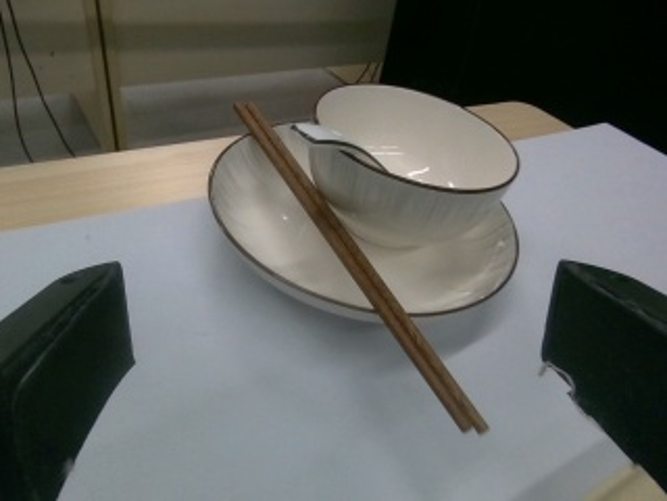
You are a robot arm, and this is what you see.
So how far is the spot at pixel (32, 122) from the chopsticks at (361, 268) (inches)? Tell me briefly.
About 54.7 in apart.
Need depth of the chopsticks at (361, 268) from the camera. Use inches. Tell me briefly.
I'd estimate 8.4 in.
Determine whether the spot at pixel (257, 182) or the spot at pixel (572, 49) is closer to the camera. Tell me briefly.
Closer: the spot at pixel (257, 182)
